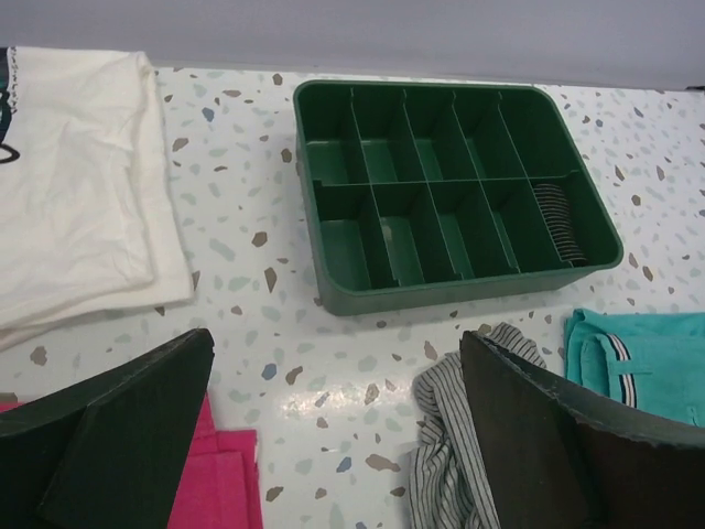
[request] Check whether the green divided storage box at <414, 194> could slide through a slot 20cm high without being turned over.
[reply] yes
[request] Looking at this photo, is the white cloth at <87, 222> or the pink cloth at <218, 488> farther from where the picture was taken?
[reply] the white cloth
